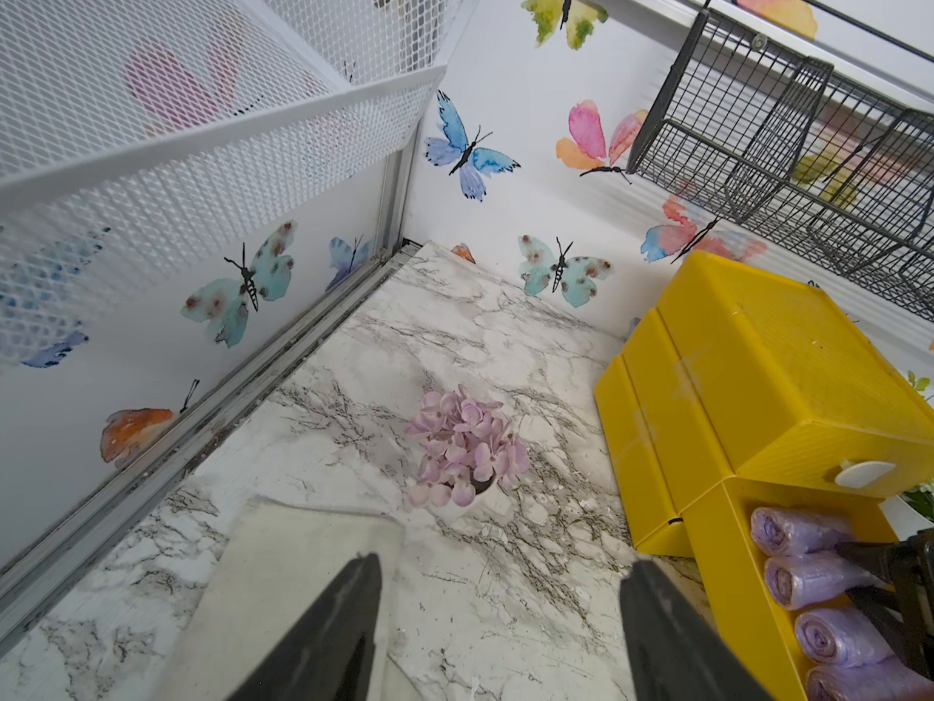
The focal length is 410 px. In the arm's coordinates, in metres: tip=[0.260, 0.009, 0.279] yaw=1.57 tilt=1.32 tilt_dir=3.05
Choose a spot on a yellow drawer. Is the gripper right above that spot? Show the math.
Yellow drawer: at (808, 403)
Spot straight below the gripper: below the image
Gap right in the image ≈ 0.246 m
Gap up in the image ≈ 0.146 m
Image right, in the arm's axes = (cos(yaw), sin(yaw)) = (cos(1.57), sin(1.57)) = (0.001, 1.000)
Image up, in the arm's axes = (-sin(yaw), cos(yaw)) = (-1.000, 0.001)
Move = gap right * image right + gap up * image up = 0.246 * (0.001, 1.000) + 0.146 * (-1.000, 0.001) = (-0.146, 0.246) m
New position = tip + move = (0.260, 0.009) + (-0.146, 0.246) = (0.114, 0.255) m
Distance to move = sqrt((-0.146)^2 + 0.246^2) = 0.286 m
Lined up (within 0.02 m)? 0.286 >= 0.02, so no
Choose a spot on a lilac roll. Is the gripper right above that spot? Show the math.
Lilac roll: at (788, 532)
Spot straight below the gripper: below the image
Gap right in the image ≈ 0.319 m
Gap up in the image ≈ 0.118 m
Image right, in the arm's axes = (cos(yaw), sin(yaw)) = (cos(1.57), sin(1.57)) = (0.001, 1.000)
Image up, in the arm's axes = (-sin(yaw), cos(yaw)) = (-1.000, 0.001)
Move = gap right * image right + gap up * image up = 0.319 * (0.001, 1.000) + 0.118 * (-1.000, 0.001) = (-0.118, 0.319) m
New position = tip + move = (0.260, 0.009) + (-0.118, 0.319) = (0.142, 0.328) m
Distance to move = sqrt((-0.118)^2 + 0.319^2) = 0.340 m
Lined up (within 0.02 m)? 0.340 >= 0.02, so no
